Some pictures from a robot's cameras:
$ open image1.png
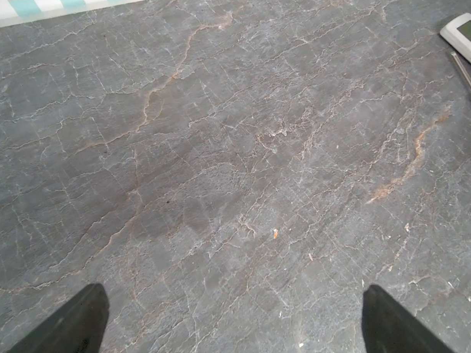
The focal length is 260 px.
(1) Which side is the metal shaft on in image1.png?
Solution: right
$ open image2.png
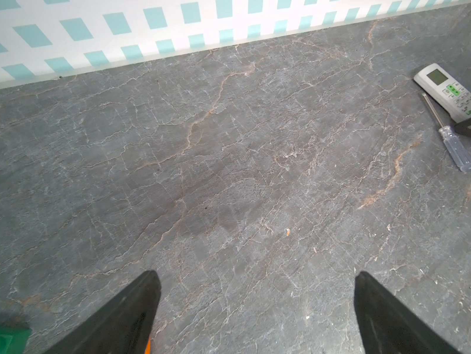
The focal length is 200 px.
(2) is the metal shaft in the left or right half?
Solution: right
